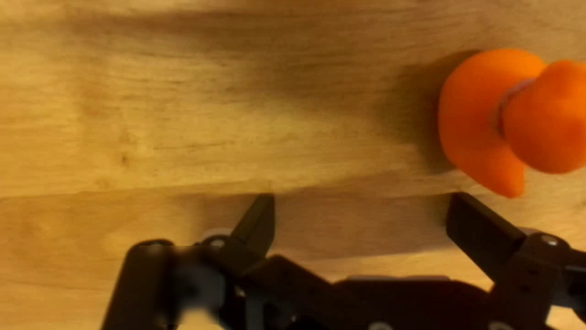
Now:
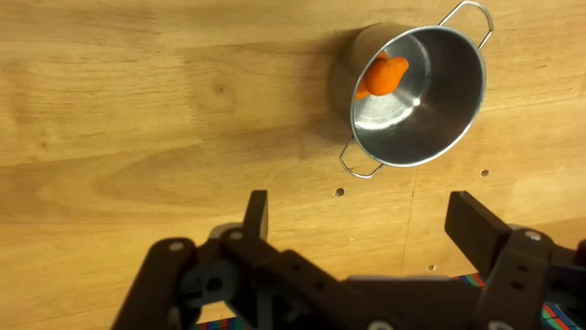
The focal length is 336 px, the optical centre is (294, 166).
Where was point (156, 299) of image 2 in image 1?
on the gripper
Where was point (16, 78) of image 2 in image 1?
[88, 26]
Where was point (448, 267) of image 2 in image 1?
out of view
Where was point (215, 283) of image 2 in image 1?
on the gripper
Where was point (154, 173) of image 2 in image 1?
[303, 219]
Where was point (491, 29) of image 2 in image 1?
out of view
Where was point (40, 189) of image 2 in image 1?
[111, 236]
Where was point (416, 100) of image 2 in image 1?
out of view
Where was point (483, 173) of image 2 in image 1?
out of view
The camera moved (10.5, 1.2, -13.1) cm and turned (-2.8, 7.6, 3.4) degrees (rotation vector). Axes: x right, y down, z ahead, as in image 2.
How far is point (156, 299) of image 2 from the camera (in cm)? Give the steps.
Same point in image 1: it moves with the camera, so can't triangulate
Depth by eye: about 8.5 cm
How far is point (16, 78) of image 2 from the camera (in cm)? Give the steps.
Same point in image 1: (88, 26)
Lens distortion: small
Corrected for the turn = (88, 26) rotated by (2.8, -7.6, -3.4) degrees = (5, 6)
Disparity in y = 6 - 78 = -72 px
Pixels from centre = 6 - 166 = -160 px
Depth = (focal length * move down - pixels from centre * move ahead) / disparity = (336 * 1.2 - (-160) * (-13.1)) / (-72) = (403.2 - 2096) / (-72) = -1692.8 / (-72) = 23.5 cm
